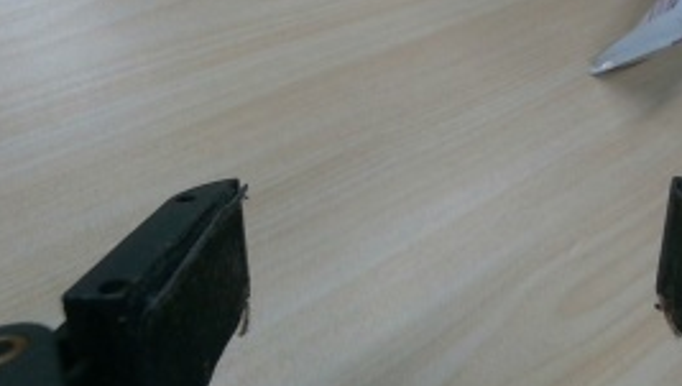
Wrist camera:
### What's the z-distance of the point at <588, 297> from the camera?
around 16.6cm

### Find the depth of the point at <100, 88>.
around 20.4cm

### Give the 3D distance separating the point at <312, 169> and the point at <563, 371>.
around 10.0cm

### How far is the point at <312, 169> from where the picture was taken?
around 18.9cm

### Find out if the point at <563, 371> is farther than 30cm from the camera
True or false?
false

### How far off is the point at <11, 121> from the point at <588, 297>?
around 19.5cm

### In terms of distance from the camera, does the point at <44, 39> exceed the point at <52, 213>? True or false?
true

